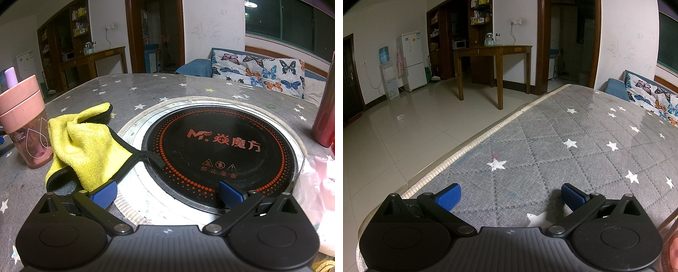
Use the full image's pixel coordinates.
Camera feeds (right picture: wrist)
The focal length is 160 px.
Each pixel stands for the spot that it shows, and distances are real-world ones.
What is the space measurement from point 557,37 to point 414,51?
11.398 feet

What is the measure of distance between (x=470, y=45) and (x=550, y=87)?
1.771 m

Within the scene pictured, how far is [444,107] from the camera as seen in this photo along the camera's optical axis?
78.13 inches

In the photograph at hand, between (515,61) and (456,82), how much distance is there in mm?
1550

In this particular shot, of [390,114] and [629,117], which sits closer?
[629,117]

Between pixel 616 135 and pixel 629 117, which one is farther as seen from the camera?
pixel 629 117

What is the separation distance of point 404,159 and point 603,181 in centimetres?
145.9

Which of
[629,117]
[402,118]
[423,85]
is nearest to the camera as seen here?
[629,117]

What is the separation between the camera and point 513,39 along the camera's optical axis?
1.989m

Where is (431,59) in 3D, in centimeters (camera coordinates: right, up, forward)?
(-212.7, 235.0, 322.0)

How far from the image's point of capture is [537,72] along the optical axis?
2118 mm

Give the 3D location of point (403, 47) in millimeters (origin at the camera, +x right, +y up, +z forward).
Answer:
(-2354, 2175, 2197)

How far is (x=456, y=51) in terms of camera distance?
5.662 ft

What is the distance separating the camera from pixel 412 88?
9.214 ft

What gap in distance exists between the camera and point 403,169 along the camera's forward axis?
105.8 centimetres

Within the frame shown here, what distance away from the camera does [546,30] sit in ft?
5.660

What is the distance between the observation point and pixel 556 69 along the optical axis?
3.189 meters

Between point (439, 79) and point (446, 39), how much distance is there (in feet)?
3.429

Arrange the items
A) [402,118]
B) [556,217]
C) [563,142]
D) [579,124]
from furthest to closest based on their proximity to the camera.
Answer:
[402,118] > [579,124] > [563,142] > [556,217]

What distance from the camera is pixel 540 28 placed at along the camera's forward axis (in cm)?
168.2

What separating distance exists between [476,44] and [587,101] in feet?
9.703

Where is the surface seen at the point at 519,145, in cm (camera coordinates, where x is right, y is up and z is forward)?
(1.0, 0.4, 22.2)

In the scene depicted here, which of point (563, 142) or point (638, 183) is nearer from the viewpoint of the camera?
point (638, 183)
